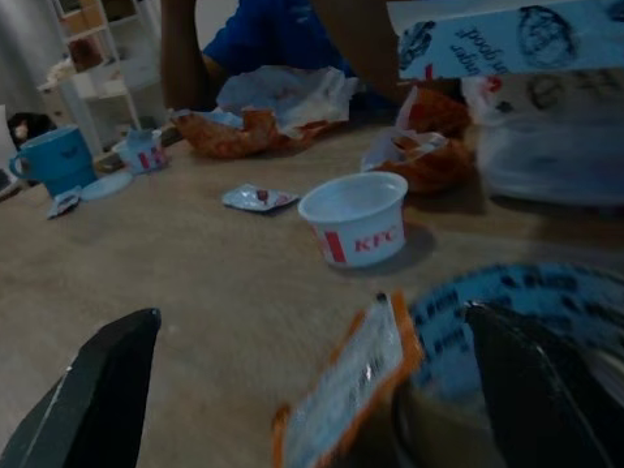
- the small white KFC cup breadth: 5.5 centimetres.
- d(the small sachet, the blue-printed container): 4.9 centimetres.
